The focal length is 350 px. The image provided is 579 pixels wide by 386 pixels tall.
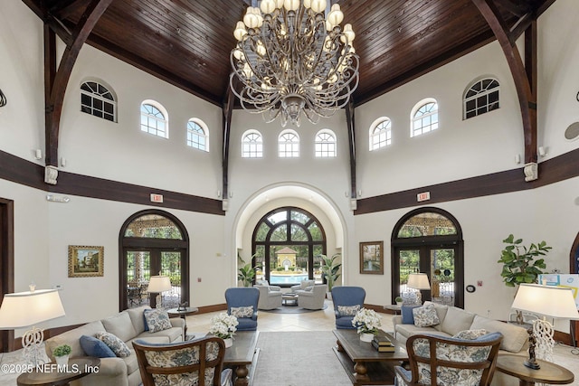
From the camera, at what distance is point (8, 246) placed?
6250 mm

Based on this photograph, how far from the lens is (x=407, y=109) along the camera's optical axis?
996 cm

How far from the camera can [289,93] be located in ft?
16.4

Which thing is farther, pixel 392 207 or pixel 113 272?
pixel 392 207

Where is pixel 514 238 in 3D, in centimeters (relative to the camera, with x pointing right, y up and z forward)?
(500, -101, 768)

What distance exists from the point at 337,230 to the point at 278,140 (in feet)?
13.9

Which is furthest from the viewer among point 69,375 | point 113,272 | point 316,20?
point 113,272

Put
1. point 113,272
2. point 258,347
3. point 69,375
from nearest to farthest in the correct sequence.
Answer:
1. point 69,375
2. point 258,347
3. point 113,272

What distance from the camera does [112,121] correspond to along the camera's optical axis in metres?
8.58

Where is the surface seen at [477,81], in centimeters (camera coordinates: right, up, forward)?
(464, 275, 854)

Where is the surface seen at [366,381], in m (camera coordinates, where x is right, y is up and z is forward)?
(1.09, -2.66, 4.89)

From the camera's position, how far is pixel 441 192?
9070 millimetres

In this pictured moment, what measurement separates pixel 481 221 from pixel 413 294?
2.88 metres

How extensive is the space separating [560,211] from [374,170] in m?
4.93

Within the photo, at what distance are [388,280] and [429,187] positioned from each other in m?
2.93

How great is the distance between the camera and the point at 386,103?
10.5 m

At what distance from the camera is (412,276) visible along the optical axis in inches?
292

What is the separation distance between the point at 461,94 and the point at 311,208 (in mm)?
7076

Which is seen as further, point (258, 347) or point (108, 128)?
point (108, 128)

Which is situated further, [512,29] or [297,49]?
[512,29]

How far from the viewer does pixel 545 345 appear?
388 centimetres

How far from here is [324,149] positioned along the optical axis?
11.5m

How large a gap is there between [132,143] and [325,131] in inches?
231
